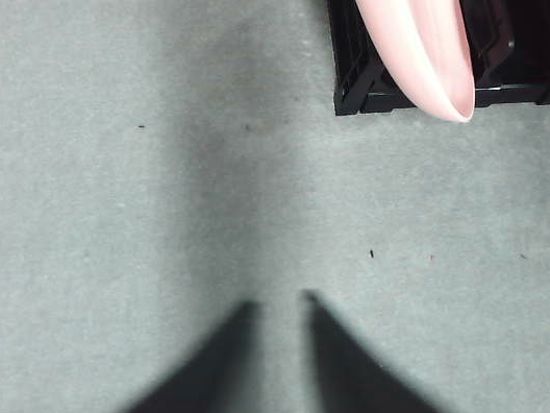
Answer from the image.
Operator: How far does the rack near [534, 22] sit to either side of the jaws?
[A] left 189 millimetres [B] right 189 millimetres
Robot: B
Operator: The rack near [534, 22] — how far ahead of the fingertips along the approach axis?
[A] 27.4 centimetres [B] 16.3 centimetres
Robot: A
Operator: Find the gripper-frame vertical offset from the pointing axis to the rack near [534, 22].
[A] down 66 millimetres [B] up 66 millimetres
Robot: B
